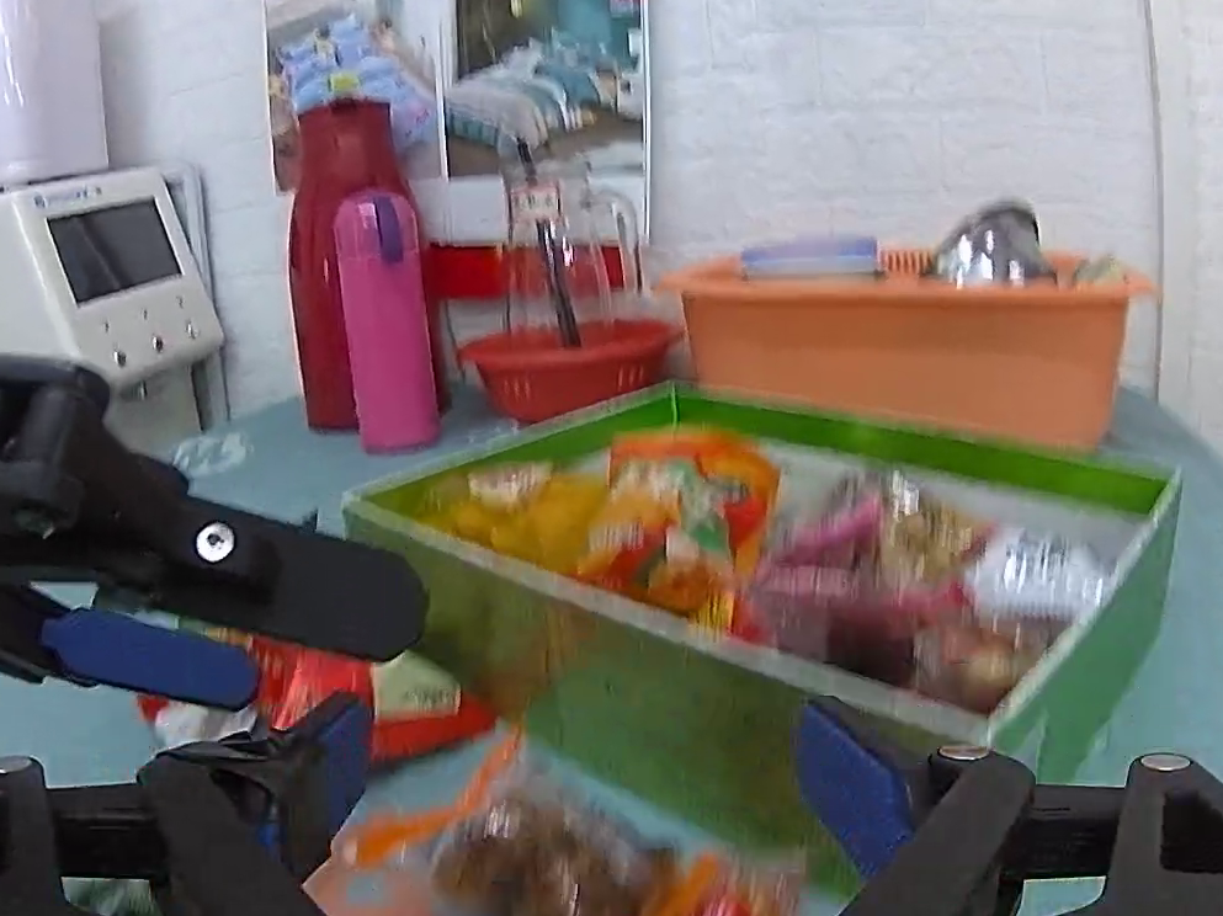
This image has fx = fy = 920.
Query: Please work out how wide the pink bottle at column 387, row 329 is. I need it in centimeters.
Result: I'd estimate 6 centimeters.
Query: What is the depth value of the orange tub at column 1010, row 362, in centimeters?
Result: It's roughly 49 centimeters from the lens.
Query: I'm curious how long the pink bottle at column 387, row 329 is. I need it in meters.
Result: 0.20 meters.
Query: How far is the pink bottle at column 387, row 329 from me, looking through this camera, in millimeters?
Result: 666 millimeters or so.
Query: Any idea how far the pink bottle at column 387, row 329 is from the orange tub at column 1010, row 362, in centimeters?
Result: roughly 43 centimeters
